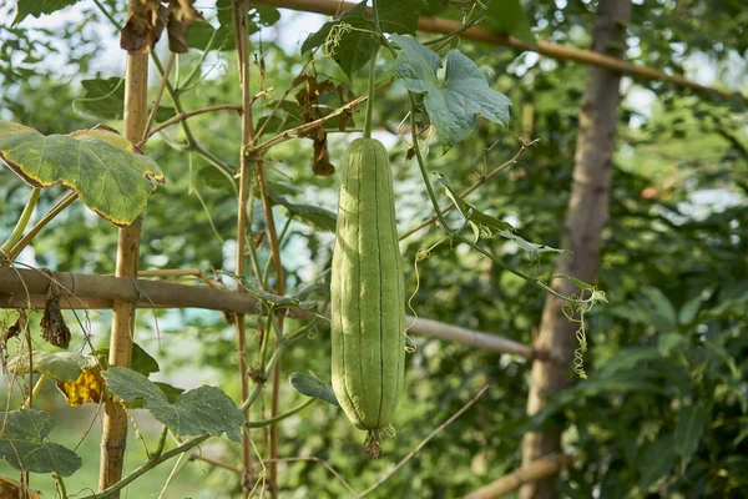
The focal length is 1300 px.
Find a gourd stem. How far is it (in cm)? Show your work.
Location: (370, 91)
Edge pixels: (367, 137), (377, 40)
Size in the image = sqrt((377 - 367)**2 + (137 - 40)**2) = 98 px
Physical size ~ 10.3 cm
Depth = focal length * physical size / size in the image = 1300 * 10.3 / 98 = 136.6 cm
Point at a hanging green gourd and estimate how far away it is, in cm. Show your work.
Location: (368, 290)
Edge pixels: (372, 65), (372, 454)
Size in the image = 454 - 65 = 389 px
Physical size ~ 39.9 cm
Depth = focal length * physical size / size in the image = 1300 * 39.9 / 389 = 133.3 cm
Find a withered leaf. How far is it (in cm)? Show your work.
Location: (54, 319)
Edge pixels: (50, 282), (59, 347)
Size in the image = sqrt((59 - 50)**2 + (347 - 282)**2) = 66 px
Physical size ~ 6.9 cm
Depth = focal length * physical size / size in the image = 1300 * 6.9 / 66 = 135.9 cm
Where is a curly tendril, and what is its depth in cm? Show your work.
Location: (581, 311)
Edge pixels: (577, 374), (585, 288)
Size in the image = sqrt((585 - 577)**2 + (374 - 288)**2) = 86 px
Physical size ~ 10.2 cm
Depth = focal length * physical size / size in the image = 1300 * 10.2 / 86 = 154.2 cm
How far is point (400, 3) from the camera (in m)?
1.645
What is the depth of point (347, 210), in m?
1.367
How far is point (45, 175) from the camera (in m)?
1.259
